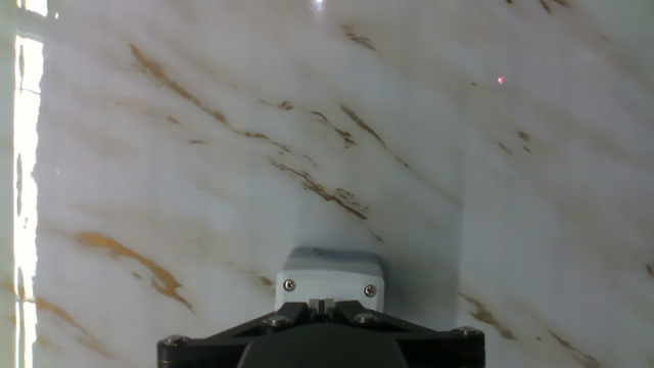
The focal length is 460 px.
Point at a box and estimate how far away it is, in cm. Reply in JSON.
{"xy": [329, 276], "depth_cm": 28.0}
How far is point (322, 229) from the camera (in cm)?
35.8
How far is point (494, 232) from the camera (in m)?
0.35
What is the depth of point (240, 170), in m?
0.36
